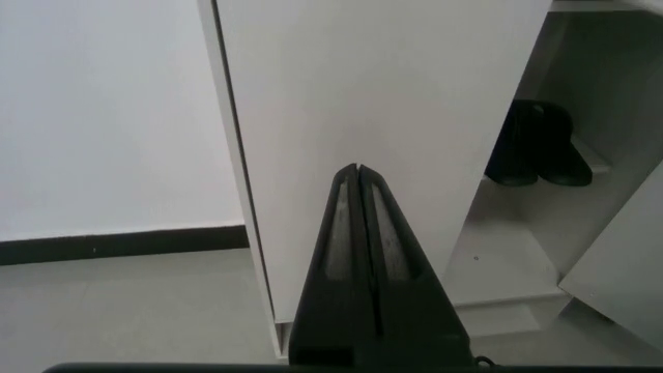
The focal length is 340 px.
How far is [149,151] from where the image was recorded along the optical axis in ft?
2.00

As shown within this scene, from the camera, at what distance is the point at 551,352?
25.29 inches

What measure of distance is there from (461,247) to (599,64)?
0.35 meters

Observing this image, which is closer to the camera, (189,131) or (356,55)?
(356,55)

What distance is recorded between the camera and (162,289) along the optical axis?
2.340ft

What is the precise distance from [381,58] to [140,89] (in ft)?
1.45

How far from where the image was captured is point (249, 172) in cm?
30.4

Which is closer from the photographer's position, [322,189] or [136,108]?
[322,189]

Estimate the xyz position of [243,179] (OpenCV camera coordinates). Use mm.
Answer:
(-78, -10, 306)

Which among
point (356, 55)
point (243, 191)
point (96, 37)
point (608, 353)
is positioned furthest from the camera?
point (608, 353)

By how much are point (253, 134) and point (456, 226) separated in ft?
0.86

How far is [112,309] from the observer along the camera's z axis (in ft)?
2.24

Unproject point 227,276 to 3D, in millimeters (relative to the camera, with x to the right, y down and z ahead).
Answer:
(-224, 185, 737)

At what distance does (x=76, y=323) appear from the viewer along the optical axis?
663 mm

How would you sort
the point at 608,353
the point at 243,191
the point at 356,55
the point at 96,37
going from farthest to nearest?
the point at 608,353, the point at 96,37, the point at 243,191, the point at 356,55

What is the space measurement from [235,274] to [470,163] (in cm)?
57.1

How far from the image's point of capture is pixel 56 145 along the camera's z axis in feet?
1.91

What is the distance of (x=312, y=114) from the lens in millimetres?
277

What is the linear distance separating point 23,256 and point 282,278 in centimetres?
68.7

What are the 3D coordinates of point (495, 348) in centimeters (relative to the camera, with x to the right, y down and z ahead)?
(31.7, 30.3, 64.7)

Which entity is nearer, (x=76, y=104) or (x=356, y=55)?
(x=356, y=55)

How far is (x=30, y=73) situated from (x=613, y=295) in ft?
3.06

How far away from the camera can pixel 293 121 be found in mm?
278
